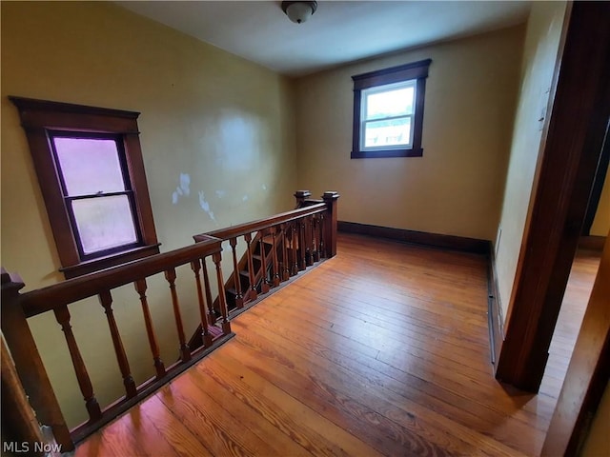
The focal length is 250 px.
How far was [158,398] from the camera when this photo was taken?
1314 mm

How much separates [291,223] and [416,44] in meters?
2.61

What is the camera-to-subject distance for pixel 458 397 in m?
1.28

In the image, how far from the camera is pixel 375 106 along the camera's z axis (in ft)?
11.7

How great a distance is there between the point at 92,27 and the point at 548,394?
395cm

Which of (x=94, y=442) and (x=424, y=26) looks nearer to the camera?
(x=94, y=442)

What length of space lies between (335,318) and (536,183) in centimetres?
144

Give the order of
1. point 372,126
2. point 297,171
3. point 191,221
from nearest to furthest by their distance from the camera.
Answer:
1. point 191,221
2. point 372,126
3. point 297,171

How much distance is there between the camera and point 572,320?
180 cm

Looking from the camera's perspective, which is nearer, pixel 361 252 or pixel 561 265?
pixel 561 265

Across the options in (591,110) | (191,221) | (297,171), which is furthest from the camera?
(297,171)

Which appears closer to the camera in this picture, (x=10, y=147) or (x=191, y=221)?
(x=10, y=147)

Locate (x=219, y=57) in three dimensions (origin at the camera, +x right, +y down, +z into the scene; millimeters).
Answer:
(-1030, -2065, 3047)

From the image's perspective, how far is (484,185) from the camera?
9.75 ft

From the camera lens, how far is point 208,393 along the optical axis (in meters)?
1.34

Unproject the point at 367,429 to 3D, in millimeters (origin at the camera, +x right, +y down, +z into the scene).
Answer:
(284, 915, 1146)

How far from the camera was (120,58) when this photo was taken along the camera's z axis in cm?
225

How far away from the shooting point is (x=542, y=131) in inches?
44.3

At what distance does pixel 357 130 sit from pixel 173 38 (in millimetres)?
2449

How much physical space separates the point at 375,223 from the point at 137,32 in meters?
3.47

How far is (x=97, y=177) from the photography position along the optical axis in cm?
229

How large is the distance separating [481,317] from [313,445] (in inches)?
60.0

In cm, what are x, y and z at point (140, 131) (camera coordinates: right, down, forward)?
(-159, -94, 244)
